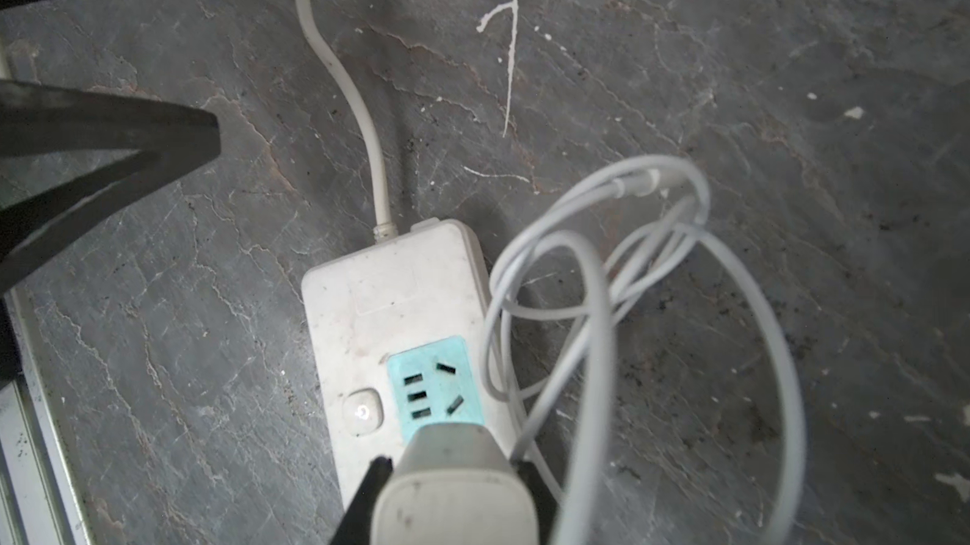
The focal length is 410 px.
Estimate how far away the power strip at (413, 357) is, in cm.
17.4
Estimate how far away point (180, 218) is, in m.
0.237
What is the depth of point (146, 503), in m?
0.218
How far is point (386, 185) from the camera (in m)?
0.200
